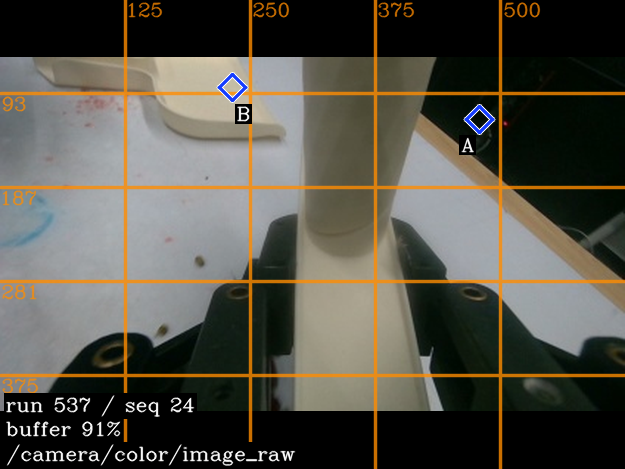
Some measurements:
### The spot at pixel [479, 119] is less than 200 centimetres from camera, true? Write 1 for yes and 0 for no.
1

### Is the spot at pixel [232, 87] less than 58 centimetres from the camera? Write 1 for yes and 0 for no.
1

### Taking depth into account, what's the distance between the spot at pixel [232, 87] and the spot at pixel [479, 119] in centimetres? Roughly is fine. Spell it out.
one hundred fifty-nine centimetres

